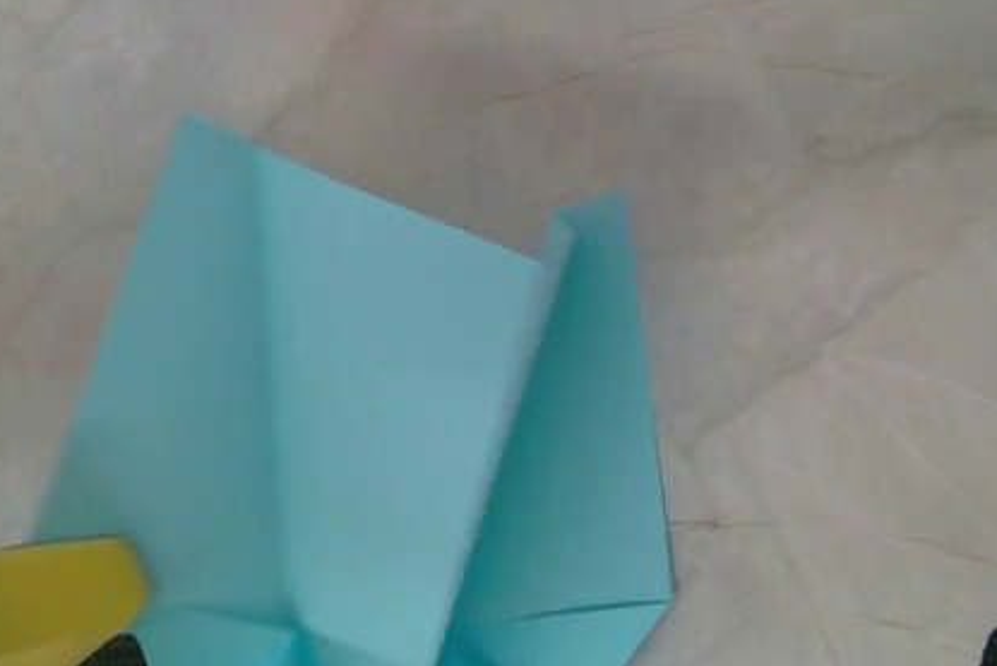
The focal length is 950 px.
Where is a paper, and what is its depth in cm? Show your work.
Location: (363, 431)
Endpoints: (56, 481), (668, 595)
Apparent size = √((668 - 56)² + (595 - 481)²) = 623 px
Physical size ≈ 13.4 cm
Distance from the camera = focal length · physical size / apparent size = 950 · 13.4 / 623 = 20.4 cm
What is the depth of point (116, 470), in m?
0.194
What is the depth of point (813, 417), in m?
0.197
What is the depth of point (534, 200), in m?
0.246
